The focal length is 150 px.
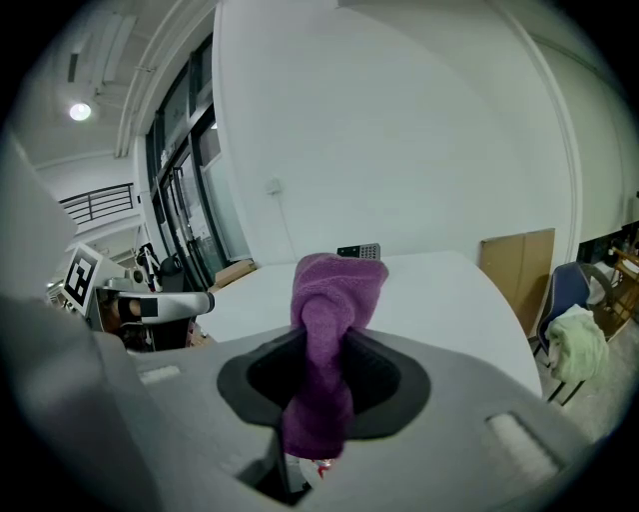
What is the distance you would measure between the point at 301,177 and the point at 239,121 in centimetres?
70.6

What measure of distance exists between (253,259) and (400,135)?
1240 millimetres

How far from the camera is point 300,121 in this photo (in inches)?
27.23

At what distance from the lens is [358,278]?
109 mm

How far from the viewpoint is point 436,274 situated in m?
0.40

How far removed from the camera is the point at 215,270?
205.0cm

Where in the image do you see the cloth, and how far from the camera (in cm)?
(326,341), 9.4 cm

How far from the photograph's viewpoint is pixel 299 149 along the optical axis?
0.75 m

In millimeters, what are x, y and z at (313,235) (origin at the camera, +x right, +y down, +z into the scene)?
(-43, -110, 899)

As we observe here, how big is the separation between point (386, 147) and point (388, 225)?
38.7 centimetres

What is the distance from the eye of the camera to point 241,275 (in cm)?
102.9

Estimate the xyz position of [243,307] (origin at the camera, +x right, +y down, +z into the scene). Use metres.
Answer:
(-0.307, 0.213, 0.546)

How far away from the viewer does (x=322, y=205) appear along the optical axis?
0.82 meters

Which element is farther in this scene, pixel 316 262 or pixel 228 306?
pixel 228 306

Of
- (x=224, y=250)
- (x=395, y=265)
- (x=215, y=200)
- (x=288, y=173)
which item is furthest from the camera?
(x=224, y=250)

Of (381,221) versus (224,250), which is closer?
(381,221)

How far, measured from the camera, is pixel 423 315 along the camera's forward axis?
27.6cm

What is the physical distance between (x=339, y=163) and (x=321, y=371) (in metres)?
0.83
